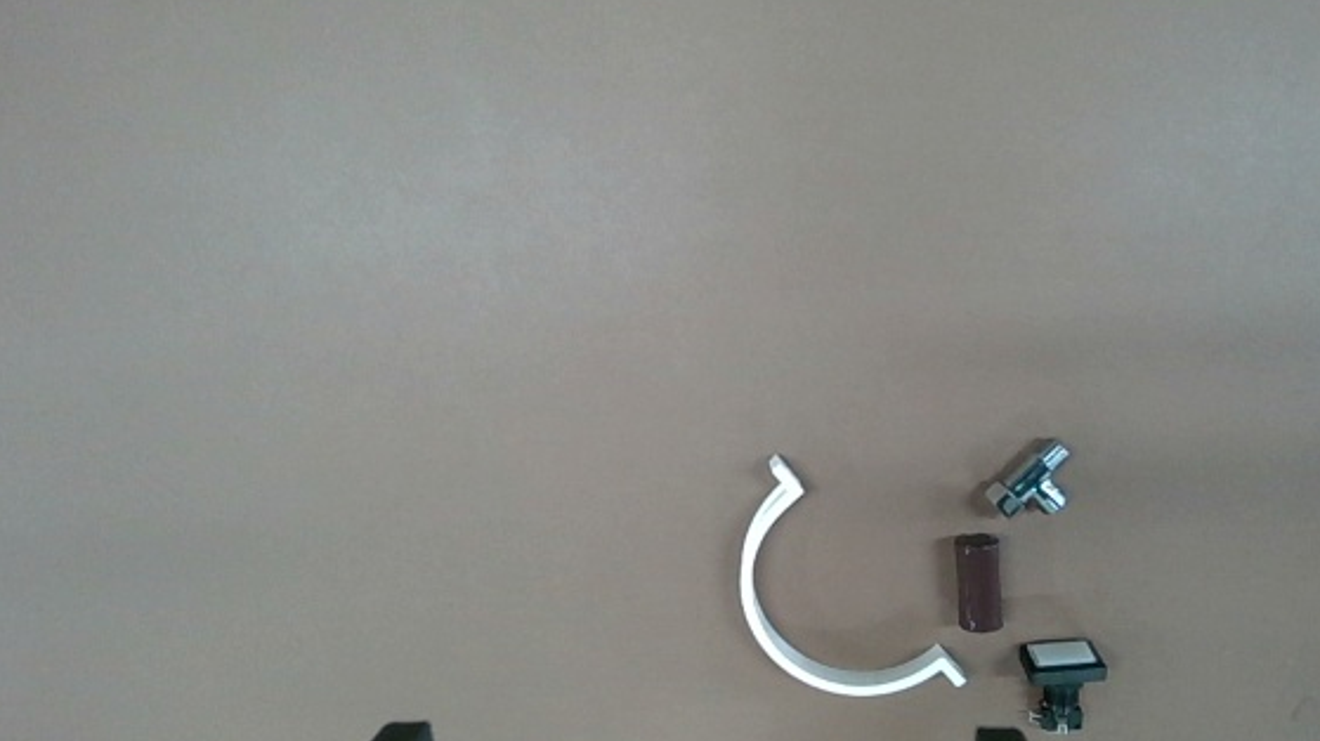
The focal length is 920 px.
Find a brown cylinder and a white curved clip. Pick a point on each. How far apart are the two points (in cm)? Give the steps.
Brown cylinder: at (976, 551), depth ≈ 60.0 cm
White curved clip: at (860, 683), depth ≈ 62.5 cm
Gap across the image ≈ 11.9 cm
Depth gap = 62.5 - 60.0 = 2.5 cm
Distance = √(gap across the image² + depth gap²) = √(11.9² + 2.5²) = 12.2 cm
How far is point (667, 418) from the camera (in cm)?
61.4
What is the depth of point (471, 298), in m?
0.602
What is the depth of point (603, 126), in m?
0.580
